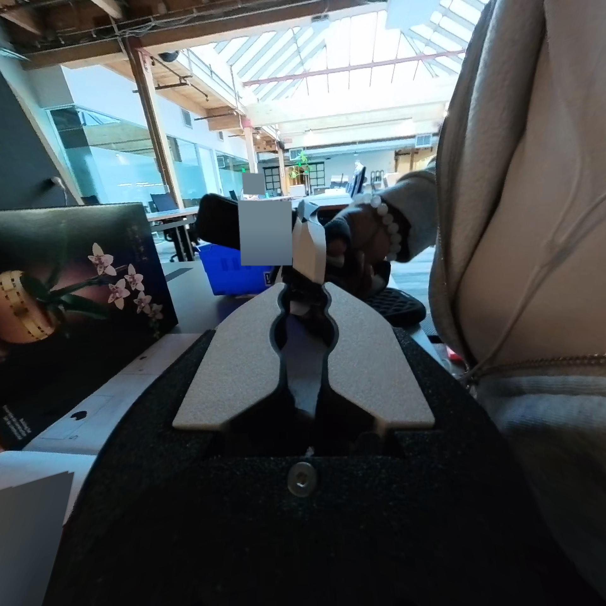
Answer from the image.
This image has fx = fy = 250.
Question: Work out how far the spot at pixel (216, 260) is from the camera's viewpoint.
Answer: The camera is 48.0 centimetres from the spot at pixel (216, 260).

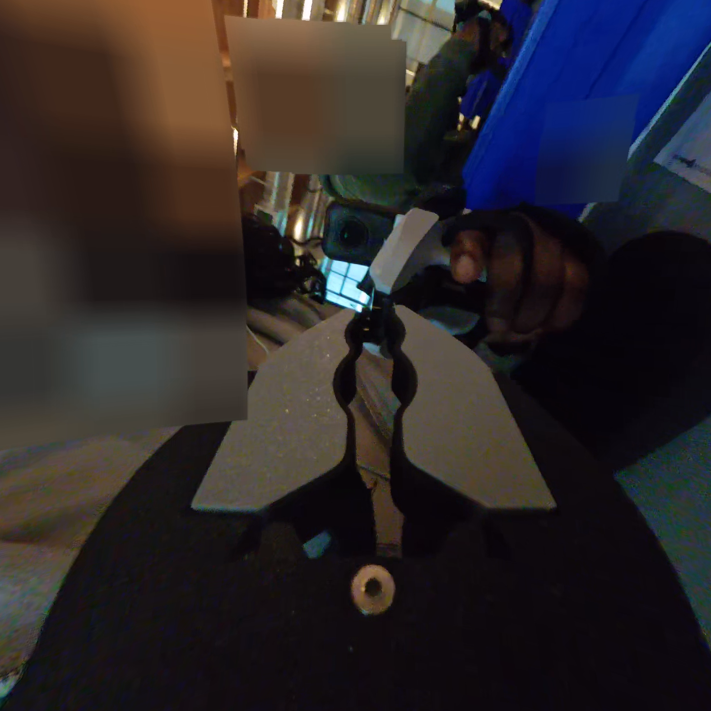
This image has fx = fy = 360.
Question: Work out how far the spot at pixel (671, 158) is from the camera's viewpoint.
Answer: The camera is 22.0 centimetres from the spot at pixel (671, 158).

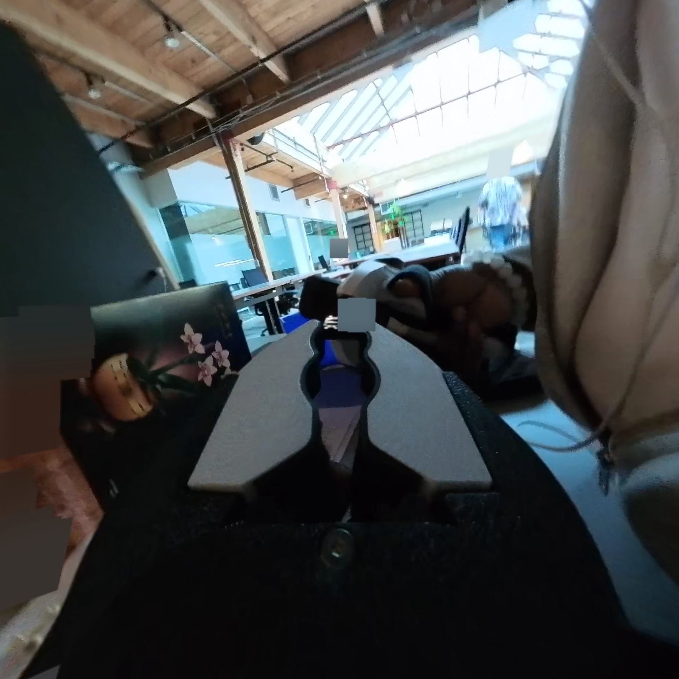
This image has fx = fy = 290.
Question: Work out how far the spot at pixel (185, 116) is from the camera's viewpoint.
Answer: The camera is 415.7 centimetres from the spot at pixel (185, 116).

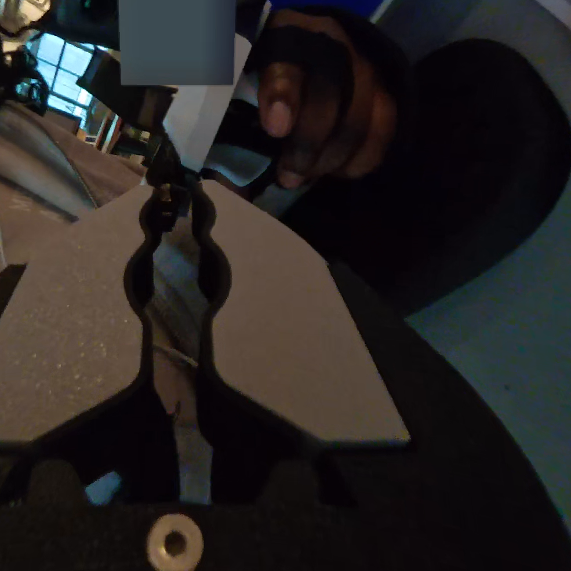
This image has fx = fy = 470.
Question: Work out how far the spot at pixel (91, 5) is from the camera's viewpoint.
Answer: The camera is 20.3 centimetres from the spot at pixel (91, 5).

